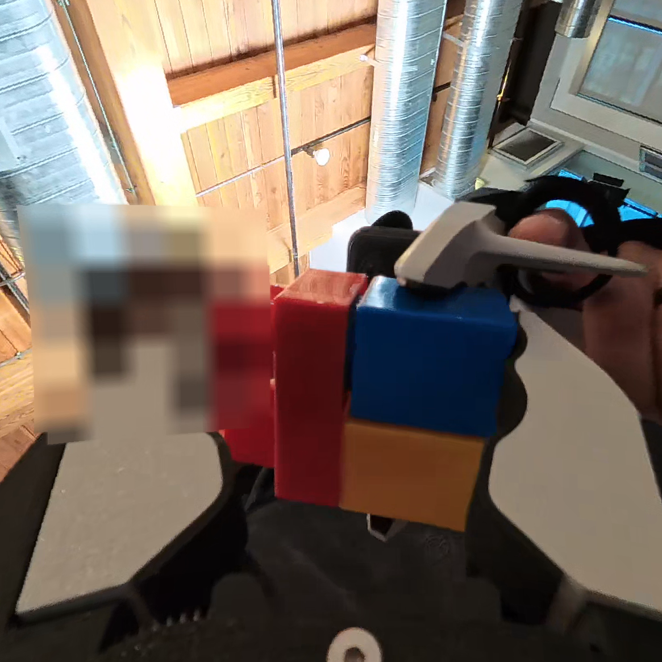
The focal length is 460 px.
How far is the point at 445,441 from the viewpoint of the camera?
0.384 ft

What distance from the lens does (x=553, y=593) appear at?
0.196ft

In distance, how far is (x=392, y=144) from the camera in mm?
3283

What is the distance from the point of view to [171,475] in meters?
0.08

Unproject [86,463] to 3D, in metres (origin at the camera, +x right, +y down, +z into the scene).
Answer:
(-0.040, 0.022, 0.079)

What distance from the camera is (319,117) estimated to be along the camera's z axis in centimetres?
351.2

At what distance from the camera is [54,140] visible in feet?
5.36

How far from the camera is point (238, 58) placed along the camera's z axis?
9.405 feet

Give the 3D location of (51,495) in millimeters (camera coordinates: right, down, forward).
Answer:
(-43, 26, 74)

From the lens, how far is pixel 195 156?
300.8cm

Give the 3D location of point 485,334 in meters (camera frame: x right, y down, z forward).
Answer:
(0.037, 0.001, 0.106)

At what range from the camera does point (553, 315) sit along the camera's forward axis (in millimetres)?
167
